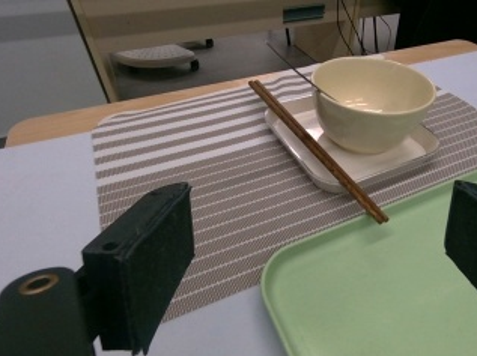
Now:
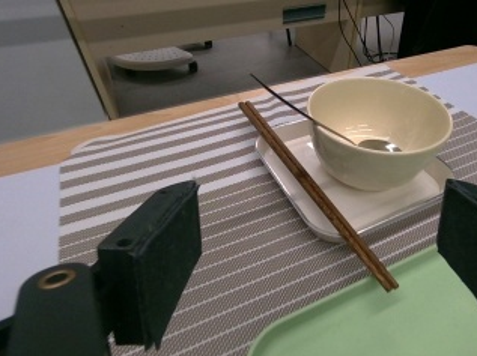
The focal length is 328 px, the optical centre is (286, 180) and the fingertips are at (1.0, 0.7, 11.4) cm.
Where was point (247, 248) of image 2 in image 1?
[260, 197]
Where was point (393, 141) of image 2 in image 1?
[385, 111]
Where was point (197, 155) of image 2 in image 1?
[213, 125]
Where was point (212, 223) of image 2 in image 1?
[229, 177]
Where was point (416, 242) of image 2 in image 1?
[405, 193]
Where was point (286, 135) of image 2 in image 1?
[291, 110]
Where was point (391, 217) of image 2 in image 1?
[385, 170]
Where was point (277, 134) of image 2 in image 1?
[284, 106]
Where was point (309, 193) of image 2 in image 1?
[313, 152]
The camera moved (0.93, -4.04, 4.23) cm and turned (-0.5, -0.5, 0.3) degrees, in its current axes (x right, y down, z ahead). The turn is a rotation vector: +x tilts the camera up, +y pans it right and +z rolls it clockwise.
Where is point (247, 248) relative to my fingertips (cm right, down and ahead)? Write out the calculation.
In image 1: (260, 197)
Lens distortion: small
Corrected for the turn = (260, 197) rotated by (0.5, 0.5, -0.3) degrees = (263, 194)
Shift in y = 194 - 248 = -54 px
Pixels from centre = 194 - 180 = 14 px
Depth = (focal length * move down - pixels from centre * move ahead) / shift = (328 * (-4.04) - 14 * 4.23) / (-54) = (-1325.12 - 59.22) / (-54) = -1384.34 / (-54) = 25.6 cm
Right of the camera = (x - centre x) * depth / focal length = (247 - 286) * 25.6 / 328 = -3.0 cm
Down from the camera = (y - centre y) * depth / focal length = (248 - 180) * 25.6 / 328 = 5.3 cm
Offset = (right, down, depth) - fingertips = (-3.0, 5.3, 25.6) - (1.0, 0.7, 11.4) = (-4.0, 4.6, 14.2) cm
Is that point where the fingertips would close? no
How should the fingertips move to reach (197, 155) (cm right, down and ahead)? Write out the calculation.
In image 1: (213, 125)
Lens distortion: small
Corrected for the turn = (213, 125) rotated by (0.5, 0.5, -0.3) degrees = (216, 123)
Shift in y = 123 - 155 = -32 px
Pixels from centre = 123 - 180 = -57 px
Depth = (focal length * move down - pixels from centre * move ahead) / shift = (328 * (-4.04) - (-57) * 4.23) / (-32) = (-1325.12 - (-241.11)) / (-32) = -1084.01 / (-32) = 33.9 cm
Right of the camera = (x - centre x) * depth / focal length = (197 - 286) * 33.9 / 328 = -9.2 cm
Down from the camera = (y - centre y) * depth / focal length = (155 - 180) * 33.9 / 328 = -2.6 cm
Offset = (right, down, depth) - fingertips = (-9.2, -2.6, 33.9) - (1.0, 0.7, 11.4) = (-10.2, -3.3, 22.5) cm
Is that point where the fingertips would close? no
